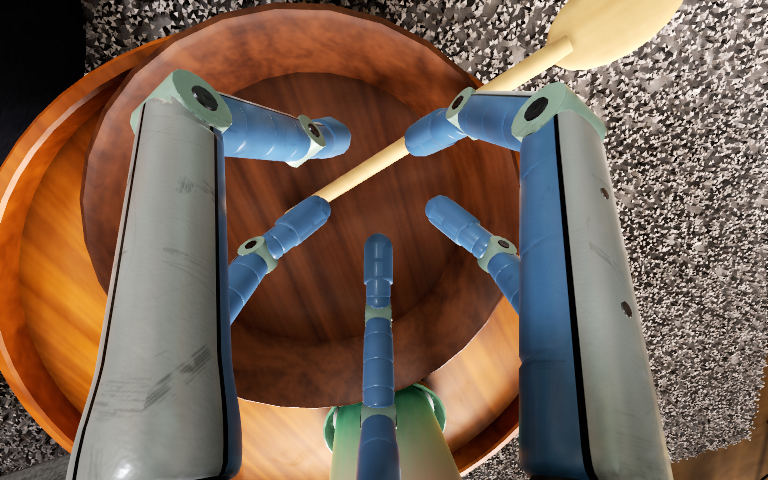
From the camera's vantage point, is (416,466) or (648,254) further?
(648,254)

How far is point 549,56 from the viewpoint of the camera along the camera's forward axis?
0.175 m

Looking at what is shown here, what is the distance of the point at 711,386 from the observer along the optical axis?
34.53 inches

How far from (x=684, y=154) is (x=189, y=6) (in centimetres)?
79.3

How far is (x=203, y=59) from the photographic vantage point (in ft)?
0.621

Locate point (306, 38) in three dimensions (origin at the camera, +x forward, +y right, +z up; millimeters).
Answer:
(194, -42, 109)

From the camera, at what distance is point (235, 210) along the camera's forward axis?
25.5 cm

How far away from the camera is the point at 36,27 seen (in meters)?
0.376

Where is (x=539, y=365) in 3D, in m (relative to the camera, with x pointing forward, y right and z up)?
(0.045, 0.020, -0.016)

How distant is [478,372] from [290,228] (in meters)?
0.273

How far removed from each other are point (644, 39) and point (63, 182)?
34.7 cm

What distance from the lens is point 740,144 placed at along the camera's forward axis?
619mm

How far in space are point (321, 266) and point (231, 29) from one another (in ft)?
0.537

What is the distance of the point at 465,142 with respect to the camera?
23.5cm

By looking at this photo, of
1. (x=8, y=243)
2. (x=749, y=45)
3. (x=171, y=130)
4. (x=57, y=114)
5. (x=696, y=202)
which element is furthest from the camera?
(x=696, y=202)

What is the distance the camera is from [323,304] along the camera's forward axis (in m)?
0.294

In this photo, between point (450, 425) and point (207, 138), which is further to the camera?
point (450, 425)

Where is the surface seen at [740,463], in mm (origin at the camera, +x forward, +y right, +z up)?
(1046, 1039, -651)

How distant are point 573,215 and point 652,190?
2.459 feet

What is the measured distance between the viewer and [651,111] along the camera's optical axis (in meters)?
0.583

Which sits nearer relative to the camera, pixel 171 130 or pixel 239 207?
pixel 171 130

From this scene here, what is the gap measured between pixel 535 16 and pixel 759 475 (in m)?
1.494

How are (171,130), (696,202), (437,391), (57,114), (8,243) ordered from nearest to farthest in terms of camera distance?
(171,130)
(57,114)
(8,243)
(437,391)
(696,202)
